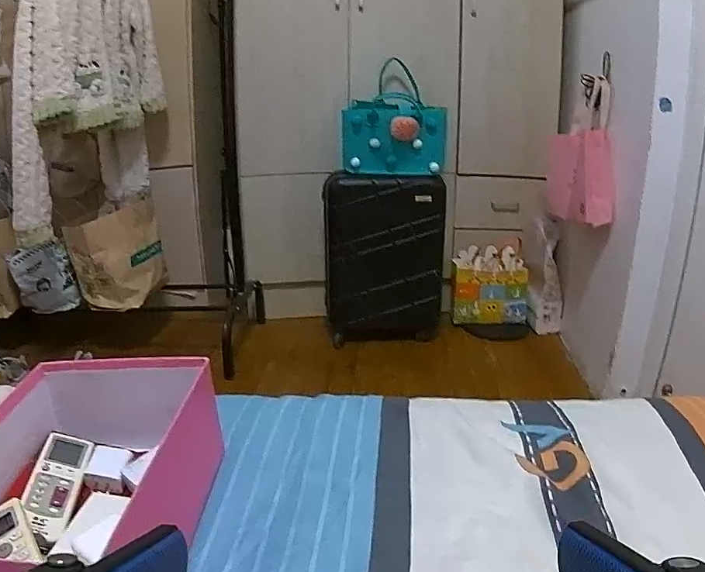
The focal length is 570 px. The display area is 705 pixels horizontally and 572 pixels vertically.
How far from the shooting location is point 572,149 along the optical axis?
5.368 ft

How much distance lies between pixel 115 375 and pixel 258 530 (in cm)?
23.6

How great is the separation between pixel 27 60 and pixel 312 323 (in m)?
1.295

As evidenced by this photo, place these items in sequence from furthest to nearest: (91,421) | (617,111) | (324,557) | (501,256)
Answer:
(501,256) > (617,111) > (91,421) > (324,557)

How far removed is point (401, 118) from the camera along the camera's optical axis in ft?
5.450

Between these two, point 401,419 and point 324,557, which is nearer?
point 324,557

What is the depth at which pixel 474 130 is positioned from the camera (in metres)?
1.899

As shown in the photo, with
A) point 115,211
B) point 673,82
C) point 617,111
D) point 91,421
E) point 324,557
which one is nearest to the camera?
point 324,557

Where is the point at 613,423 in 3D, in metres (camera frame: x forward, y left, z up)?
(0.625, -0.311, -0.153)

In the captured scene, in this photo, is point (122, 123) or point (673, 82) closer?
point (673, 82)

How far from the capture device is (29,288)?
169.8cm

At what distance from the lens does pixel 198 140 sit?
195.7cm

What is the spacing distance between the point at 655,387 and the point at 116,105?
176.1cm

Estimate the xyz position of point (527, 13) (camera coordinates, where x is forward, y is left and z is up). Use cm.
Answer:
(177.7, -57.6, 96.2)

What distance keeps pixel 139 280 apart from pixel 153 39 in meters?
0.796

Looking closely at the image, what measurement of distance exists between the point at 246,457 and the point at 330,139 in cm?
144.6

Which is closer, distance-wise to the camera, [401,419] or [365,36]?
[401,419]

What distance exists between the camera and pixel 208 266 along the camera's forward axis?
2.108 meters

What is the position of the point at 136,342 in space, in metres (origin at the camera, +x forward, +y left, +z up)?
(1.923, 0.754, -0.174)

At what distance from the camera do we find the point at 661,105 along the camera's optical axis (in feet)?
4.068

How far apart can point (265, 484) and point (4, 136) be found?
197.2cm

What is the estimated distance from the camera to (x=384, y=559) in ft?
1.422

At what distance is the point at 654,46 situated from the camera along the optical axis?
1.213 metres
